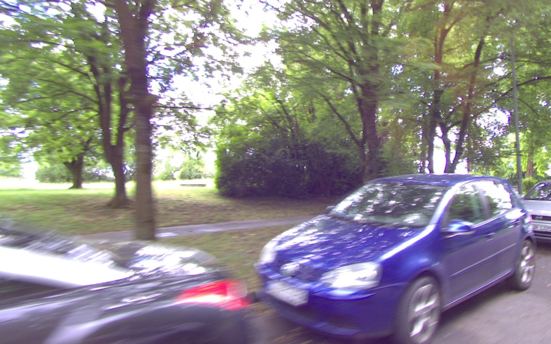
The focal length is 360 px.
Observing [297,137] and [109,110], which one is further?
[297,137]

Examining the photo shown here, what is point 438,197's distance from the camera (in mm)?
4051

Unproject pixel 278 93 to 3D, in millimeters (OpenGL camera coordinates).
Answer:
(125, 2547, -12204)

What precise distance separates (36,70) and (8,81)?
95 centimetres

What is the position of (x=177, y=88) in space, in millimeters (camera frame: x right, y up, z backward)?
(-4218, 3502, -16117)

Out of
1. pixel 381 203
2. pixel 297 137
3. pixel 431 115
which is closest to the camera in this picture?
pixel 381 203

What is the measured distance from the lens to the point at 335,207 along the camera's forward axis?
15.2 ft

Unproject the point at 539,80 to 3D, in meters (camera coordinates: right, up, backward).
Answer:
(9.52, 3.19, -12.55)

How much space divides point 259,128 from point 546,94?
43.6ft

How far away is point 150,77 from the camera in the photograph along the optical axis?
19.2 feet

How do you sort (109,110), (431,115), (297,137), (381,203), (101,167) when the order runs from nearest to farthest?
(381,203) < (431,115) < (109,110) < (297,137) < (101,167)

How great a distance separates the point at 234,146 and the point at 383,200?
41.4 feet

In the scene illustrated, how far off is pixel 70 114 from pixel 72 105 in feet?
3.75

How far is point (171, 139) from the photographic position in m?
17.0

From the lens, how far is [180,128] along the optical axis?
17.9 meters

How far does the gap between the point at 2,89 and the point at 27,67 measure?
1.41 m

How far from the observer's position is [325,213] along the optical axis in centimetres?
453

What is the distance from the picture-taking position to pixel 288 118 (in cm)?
1837

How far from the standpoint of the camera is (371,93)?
8697mm

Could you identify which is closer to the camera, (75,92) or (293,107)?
(75,92)

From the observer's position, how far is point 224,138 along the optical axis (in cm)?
1830

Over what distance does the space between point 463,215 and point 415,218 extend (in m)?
0.66

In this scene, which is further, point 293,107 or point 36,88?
point 293,107
